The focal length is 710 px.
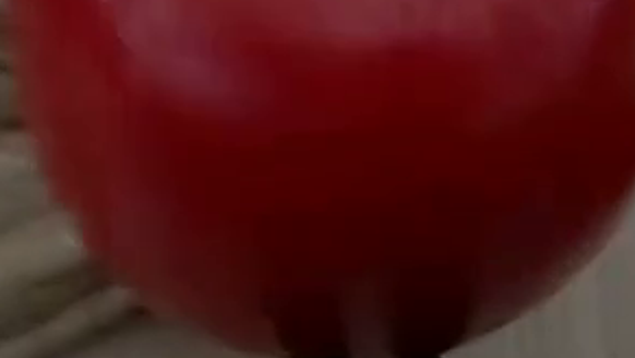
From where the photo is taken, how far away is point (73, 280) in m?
0.13

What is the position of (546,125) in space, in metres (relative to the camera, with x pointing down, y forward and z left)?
(-0.005, 0.072, -0.023)

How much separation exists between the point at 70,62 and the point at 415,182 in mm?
37

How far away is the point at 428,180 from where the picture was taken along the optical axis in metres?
0.07

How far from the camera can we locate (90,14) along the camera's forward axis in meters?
0.07

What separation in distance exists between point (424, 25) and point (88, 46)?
0.109 feet

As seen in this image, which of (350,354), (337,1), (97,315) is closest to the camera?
(337,1)

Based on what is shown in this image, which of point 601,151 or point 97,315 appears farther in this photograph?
point 97,315

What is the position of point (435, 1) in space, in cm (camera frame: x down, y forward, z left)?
(-1.6, 6.7, -1.1)

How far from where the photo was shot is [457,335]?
0.290 ft

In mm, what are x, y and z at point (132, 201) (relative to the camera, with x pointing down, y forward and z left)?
(3, 77, 20)

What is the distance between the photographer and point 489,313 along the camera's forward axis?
3.35 inches

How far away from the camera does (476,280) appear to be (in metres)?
0.08

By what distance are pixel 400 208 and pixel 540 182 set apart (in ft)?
0.05

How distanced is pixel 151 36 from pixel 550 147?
0.04 meters

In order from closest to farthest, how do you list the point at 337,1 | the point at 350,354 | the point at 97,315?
the point at 337,1 < the point at 350,354 < the point at 97,315

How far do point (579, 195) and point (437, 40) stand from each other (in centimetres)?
2.5

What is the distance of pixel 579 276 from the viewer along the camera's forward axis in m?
0.15

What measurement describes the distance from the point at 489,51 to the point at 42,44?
4.7 cm

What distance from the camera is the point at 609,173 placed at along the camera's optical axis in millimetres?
79

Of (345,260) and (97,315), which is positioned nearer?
(345,260)

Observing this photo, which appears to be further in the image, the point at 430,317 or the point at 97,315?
the point at 97,315

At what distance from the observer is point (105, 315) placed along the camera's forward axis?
13.1cm
